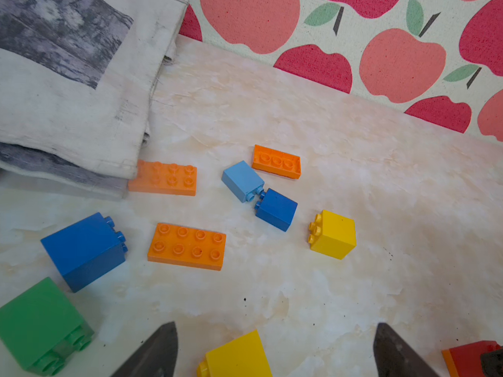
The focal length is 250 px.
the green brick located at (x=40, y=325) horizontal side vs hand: left
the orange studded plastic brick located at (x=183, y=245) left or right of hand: left
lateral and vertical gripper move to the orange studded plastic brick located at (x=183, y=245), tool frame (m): 0.082 to the left, 0.055 down
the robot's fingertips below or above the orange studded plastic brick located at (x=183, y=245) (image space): below
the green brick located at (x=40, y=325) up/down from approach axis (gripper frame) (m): 0.047 down
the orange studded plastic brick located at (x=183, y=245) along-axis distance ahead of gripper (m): 0.117
